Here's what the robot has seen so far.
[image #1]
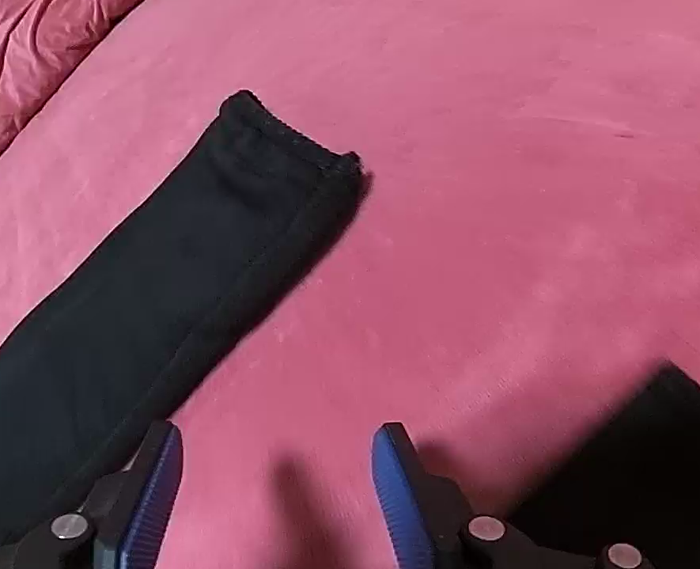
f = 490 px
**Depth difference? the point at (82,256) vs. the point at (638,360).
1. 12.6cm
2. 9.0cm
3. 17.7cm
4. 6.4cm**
3

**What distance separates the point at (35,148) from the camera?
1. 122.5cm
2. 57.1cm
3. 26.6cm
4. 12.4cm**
2

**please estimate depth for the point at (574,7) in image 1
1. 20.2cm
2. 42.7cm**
1

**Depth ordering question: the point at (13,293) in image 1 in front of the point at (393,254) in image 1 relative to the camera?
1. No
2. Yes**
1

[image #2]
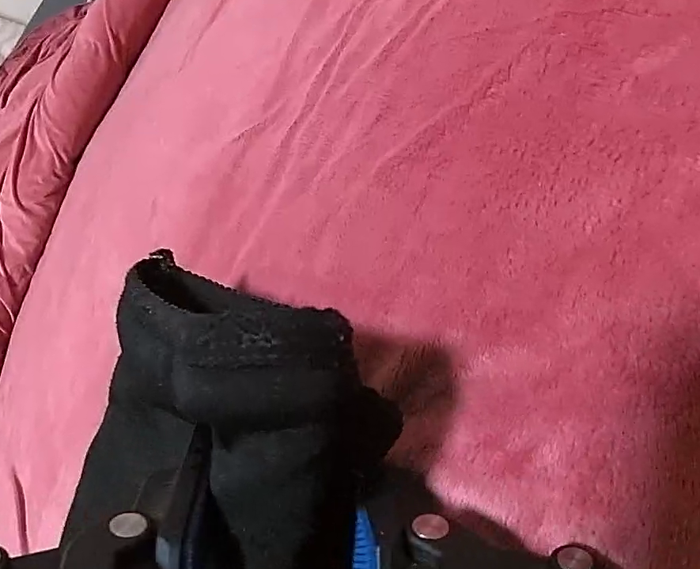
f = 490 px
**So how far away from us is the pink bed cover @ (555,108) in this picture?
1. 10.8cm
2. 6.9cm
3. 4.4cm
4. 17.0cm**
1

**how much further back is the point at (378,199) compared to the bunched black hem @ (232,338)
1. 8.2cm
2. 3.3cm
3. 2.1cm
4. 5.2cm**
4

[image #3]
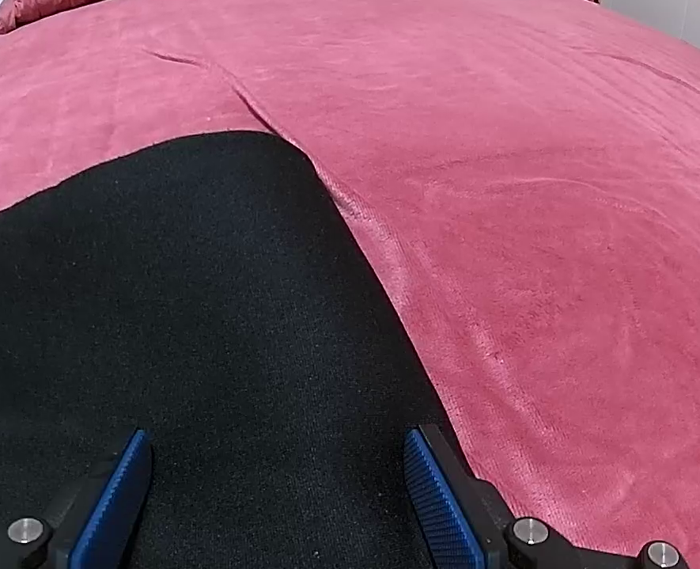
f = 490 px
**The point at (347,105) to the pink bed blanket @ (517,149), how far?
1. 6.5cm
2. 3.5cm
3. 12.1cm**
3

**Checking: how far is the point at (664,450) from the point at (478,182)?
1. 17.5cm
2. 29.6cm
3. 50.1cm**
1

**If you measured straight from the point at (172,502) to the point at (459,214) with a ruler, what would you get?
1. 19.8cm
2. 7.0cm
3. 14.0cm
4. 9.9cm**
1

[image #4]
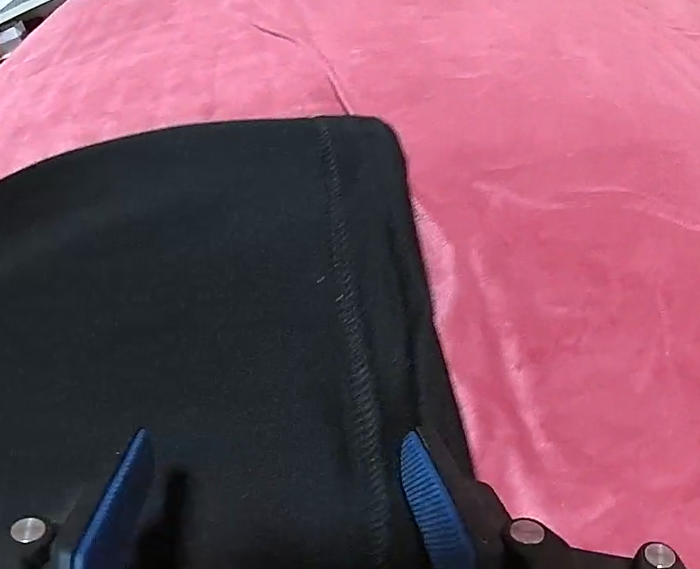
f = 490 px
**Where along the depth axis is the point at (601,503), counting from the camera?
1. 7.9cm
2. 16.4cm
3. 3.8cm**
2

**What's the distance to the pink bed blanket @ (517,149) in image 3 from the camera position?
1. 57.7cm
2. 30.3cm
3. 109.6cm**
2

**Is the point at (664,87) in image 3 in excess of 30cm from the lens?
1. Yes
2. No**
1

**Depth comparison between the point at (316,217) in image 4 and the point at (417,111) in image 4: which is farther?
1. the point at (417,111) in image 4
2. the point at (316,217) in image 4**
1

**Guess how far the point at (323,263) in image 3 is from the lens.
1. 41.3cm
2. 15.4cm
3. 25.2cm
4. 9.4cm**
2

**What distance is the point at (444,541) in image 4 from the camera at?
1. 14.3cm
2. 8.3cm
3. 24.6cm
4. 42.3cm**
2

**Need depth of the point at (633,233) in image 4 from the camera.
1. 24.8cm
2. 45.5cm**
1

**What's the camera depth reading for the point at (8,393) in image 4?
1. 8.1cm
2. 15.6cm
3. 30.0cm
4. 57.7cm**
2

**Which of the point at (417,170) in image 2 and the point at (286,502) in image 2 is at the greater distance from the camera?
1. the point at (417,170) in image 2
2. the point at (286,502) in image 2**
1

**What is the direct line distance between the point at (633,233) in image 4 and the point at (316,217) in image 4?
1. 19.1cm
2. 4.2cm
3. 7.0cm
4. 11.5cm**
1

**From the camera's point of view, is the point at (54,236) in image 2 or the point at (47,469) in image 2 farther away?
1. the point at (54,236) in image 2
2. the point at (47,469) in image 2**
1

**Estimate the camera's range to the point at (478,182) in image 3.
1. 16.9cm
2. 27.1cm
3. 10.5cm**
2

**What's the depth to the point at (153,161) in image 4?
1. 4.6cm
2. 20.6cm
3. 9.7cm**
2

